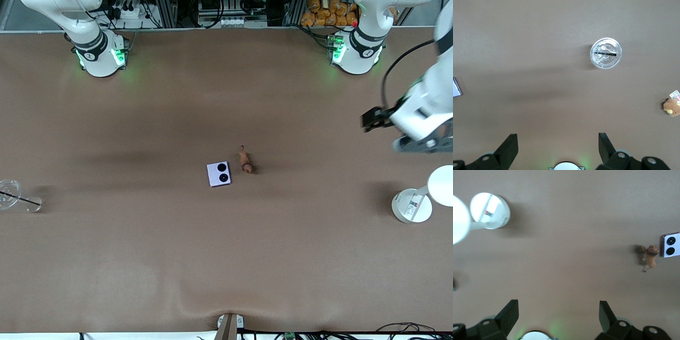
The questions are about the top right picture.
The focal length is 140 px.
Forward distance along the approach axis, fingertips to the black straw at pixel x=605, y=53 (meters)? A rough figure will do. 0.29
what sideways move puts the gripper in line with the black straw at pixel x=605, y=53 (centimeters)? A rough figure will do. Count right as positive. 14
